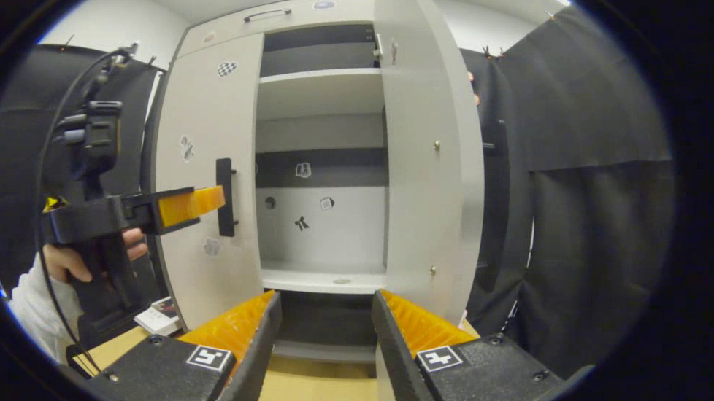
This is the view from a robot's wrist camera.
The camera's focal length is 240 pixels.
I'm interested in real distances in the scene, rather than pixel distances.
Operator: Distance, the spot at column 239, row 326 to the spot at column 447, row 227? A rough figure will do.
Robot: 0.12 meters.
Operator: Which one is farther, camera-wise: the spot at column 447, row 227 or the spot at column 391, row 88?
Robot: The spot at column 391, row 88.
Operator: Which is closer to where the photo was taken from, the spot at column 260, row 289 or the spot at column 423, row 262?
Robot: The spot at column 423, row 262.
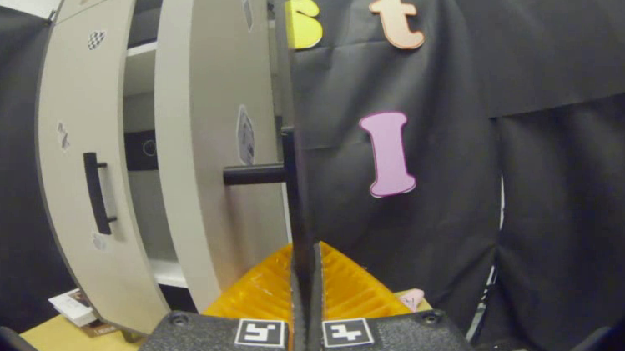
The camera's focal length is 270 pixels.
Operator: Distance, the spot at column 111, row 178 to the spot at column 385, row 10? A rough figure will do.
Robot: 0.55 meters.
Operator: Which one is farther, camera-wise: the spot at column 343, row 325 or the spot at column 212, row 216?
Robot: The spot at column 212, row 216.
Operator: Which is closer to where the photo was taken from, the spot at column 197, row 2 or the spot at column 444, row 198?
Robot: The spot at column 197, row 2.
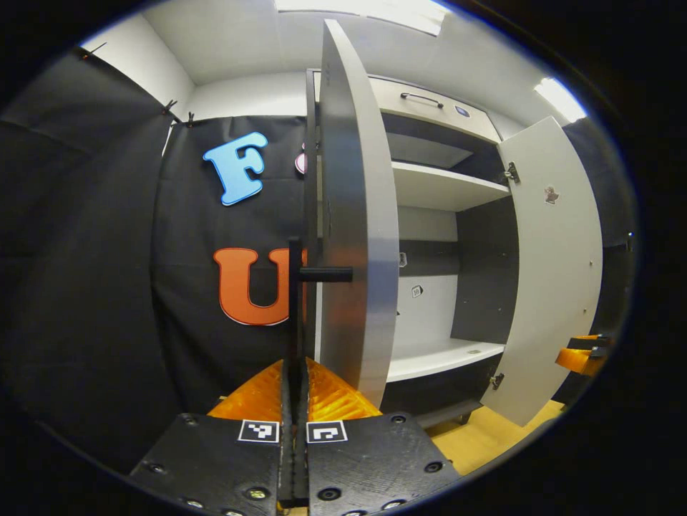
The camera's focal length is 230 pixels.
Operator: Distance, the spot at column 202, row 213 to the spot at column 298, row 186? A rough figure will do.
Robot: 0.38 meters.
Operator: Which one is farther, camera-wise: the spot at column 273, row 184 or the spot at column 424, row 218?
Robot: The spot at column 273, row 184.
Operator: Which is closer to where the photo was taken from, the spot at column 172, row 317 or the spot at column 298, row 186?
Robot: The spot at column 172, row 317.
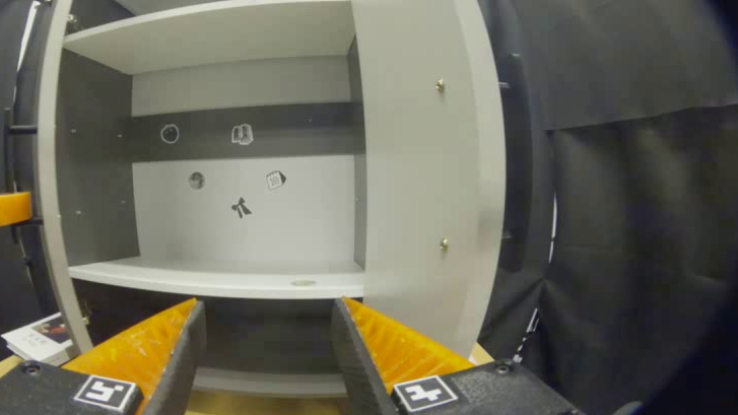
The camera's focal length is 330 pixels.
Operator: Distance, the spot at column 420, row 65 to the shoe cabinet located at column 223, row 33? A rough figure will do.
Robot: 0.31 meters.
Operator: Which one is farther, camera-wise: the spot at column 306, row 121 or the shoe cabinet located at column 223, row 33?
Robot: The spot at column 306, row 121.
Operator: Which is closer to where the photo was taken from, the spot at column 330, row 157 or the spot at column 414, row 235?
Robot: The spot at column 414, row 235.
